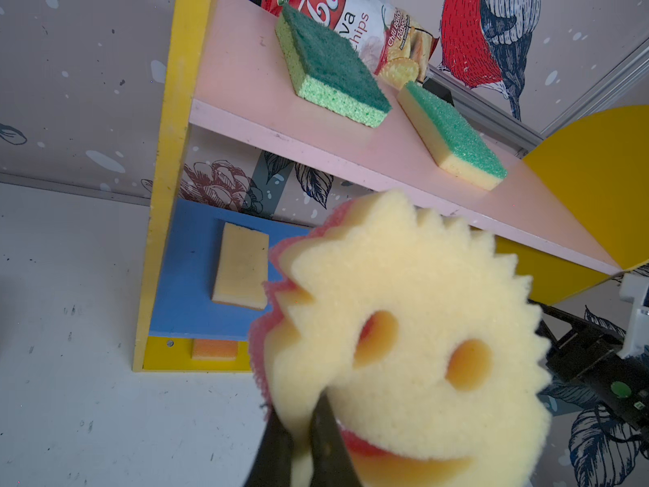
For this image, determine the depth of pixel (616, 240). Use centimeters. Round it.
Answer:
38 cm.
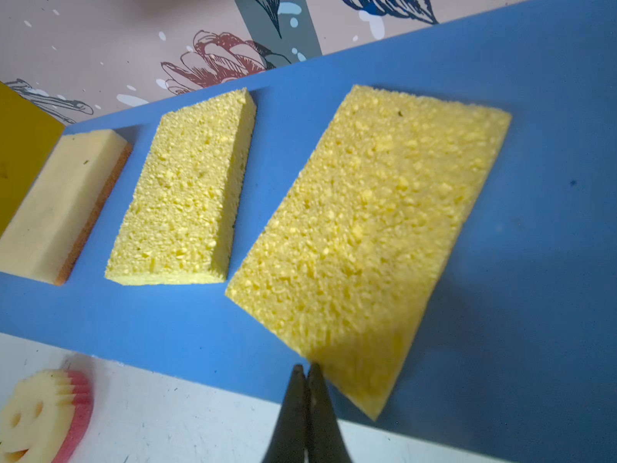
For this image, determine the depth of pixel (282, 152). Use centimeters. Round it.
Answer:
16 cm.
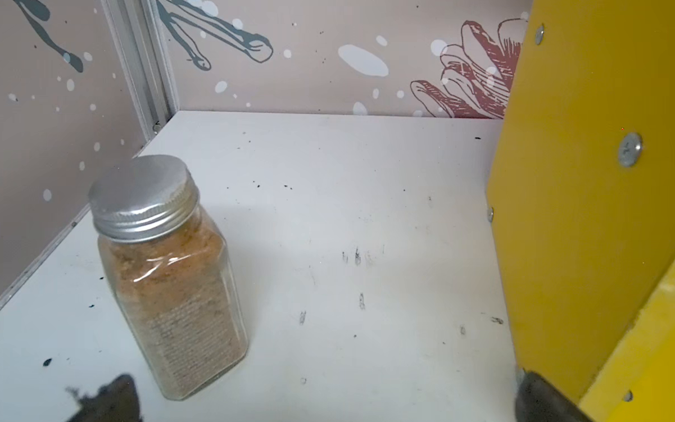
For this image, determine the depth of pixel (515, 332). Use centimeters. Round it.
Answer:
23 cm.
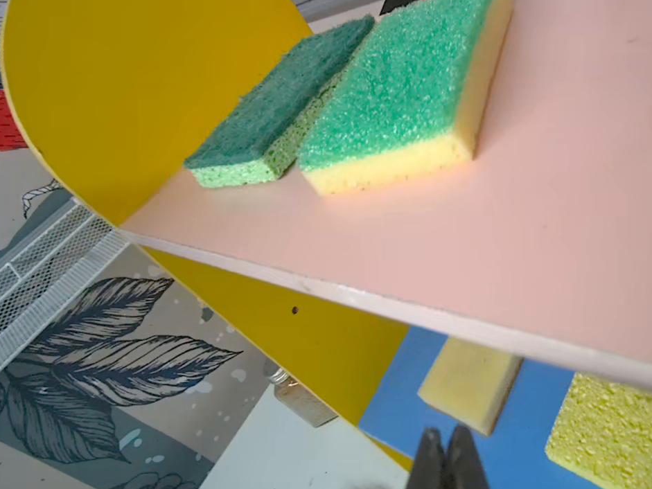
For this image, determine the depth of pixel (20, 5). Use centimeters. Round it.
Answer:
29 cm.
